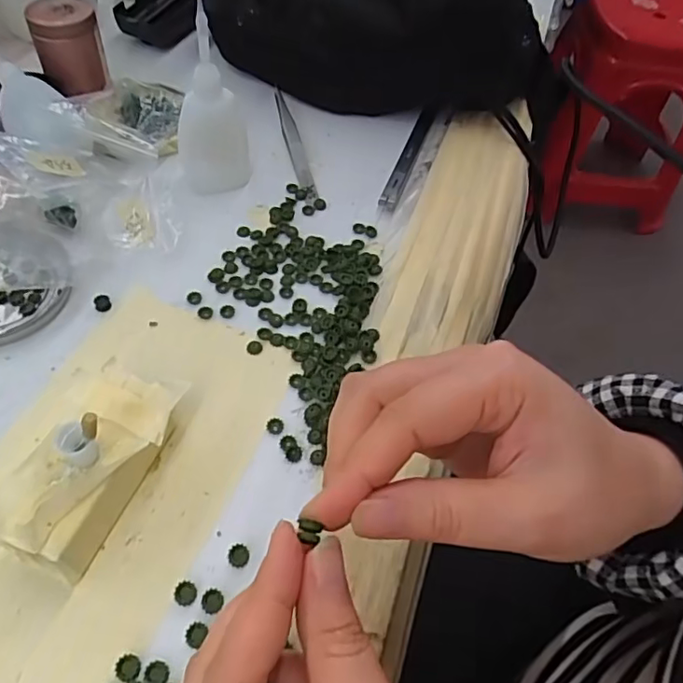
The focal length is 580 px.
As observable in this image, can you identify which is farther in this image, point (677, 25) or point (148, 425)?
point (677, 25)

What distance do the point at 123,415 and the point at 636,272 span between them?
5.068 ft

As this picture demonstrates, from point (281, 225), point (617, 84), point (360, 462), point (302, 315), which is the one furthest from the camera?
point (617, 84)

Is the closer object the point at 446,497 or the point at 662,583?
the point at 446,497

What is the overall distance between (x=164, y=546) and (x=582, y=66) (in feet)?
4.318

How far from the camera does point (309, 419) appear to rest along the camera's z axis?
0.290m

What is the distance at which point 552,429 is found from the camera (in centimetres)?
19.2

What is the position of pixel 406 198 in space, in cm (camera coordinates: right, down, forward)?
(4.3, -9.7, 38.8)

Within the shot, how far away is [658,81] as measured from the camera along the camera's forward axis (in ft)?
4.225

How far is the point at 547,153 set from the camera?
19.78 inches

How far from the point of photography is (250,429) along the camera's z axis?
287 mm

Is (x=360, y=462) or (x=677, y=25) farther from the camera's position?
(x=677, y=25)

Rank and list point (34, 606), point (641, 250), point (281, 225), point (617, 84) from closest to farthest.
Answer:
1. point (34, 606)
2. point (281, 225)
3. point (617, 84)
4. point (641, 250)

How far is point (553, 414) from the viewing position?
19.4 centimetres

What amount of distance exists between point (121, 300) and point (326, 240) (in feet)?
0.417

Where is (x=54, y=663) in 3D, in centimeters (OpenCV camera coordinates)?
(-10.9, 12.2, 22.6)

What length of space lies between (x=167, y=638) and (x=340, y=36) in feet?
1.209

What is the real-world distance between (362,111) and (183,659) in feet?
1.223

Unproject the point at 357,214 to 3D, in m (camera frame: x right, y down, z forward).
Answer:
(0.010, -0.084, 0.379)

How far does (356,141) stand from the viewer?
17.02 inches

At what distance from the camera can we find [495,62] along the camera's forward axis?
0.407 m

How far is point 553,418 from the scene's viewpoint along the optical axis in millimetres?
193
